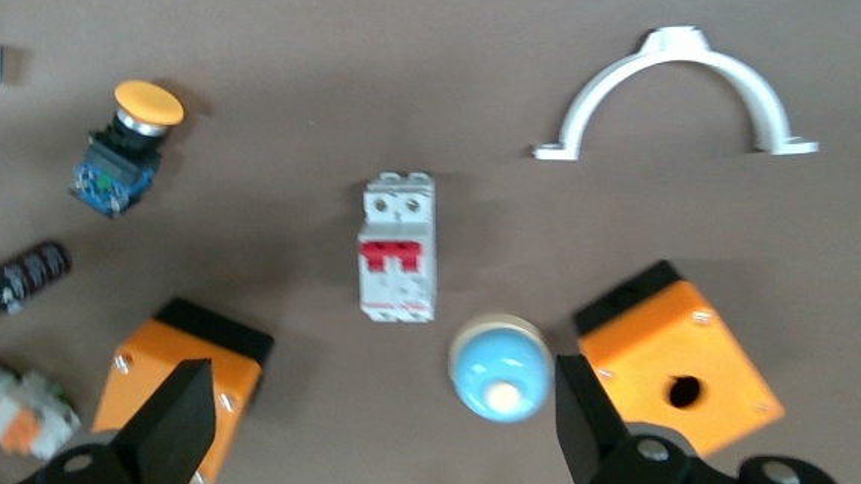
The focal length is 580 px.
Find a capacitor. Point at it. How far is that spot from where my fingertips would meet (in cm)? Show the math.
Where the fingertips would meet: pixel (384, 367), depth ≈ 16.4 cm
Capacitor: pixel (17, 280), depth ≈ 35.5 cm
Ahead = object depth - fingertip depth = 35.5 - 16.4 = 19.1 cm
Right of the fingertips ≈ -23.9 cm
Down from the fingertips ≈ 1.7 cm
Straight-line distance = √(ahead² + right² + down²) = √(19.1² + (-23.9)² + 1.7²) = 30.6 cm
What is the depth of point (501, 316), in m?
0.373
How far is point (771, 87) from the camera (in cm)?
32.9
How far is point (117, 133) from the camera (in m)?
0.334
